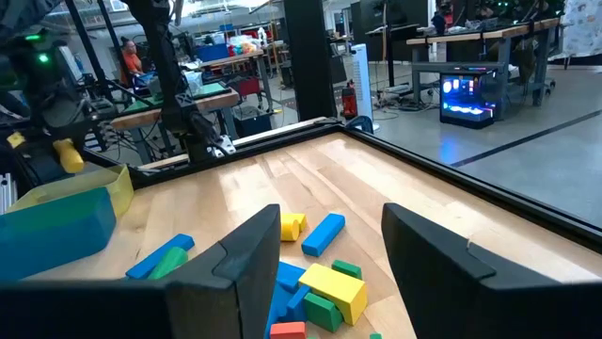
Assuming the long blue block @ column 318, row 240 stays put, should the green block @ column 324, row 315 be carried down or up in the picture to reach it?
up
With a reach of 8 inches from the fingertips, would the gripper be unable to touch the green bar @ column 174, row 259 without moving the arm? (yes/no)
yes
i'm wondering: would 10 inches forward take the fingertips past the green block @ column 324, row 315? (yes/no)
yes
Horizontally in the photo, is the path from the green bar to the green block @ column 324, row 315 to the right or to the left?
right
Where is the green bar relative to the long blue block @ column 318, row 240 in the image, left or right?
left
